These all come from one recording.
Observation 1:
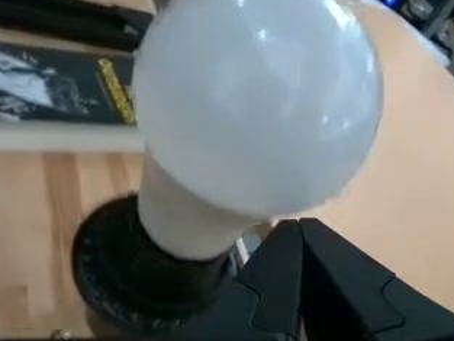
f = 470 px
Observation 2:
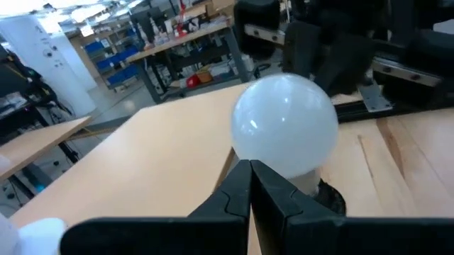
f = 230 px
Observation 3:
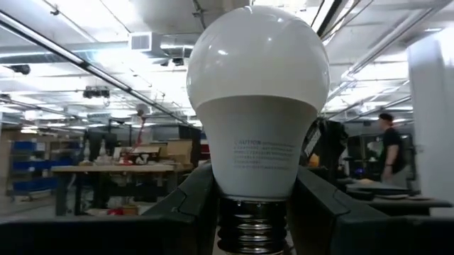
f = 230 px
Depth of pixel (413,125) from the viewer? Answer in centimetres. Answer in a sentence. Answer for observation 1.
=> It's about 79.8 cm away.
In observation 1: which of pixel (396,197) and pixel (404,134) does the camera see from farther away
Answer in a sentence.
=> That's pixel (404,134).
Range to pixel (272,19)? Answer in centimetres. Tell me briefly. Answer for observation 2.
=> 21.7 cm or so.
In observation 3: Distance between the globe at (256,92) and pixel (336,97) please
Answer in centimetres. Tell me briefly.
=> Somewhere around 524.0 cm.
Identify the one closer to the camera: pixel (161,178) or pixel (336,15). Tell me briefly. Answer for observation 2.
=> Pixel (336,15).
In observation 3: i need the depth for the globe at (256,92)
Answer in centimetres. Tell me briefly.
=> Somewhere near 7.7 cm.
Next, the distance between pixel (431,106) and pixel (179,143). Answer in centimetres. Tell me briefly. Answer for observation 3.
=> Close to 345.1 cm.
